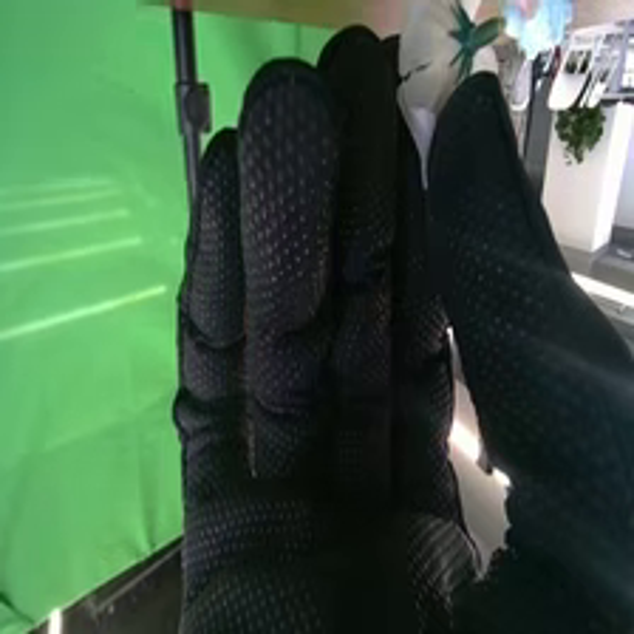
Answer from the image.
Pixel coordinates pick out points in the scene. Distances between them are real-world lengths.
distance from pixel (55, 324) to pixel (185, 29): 88 centimetres
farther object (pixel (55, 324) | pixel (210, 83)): pixel (210, 83)
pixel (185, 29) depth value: 34 centimetres
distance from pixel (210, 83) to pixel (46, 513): 93 centimetres
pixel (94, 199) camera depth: 94 centimetres
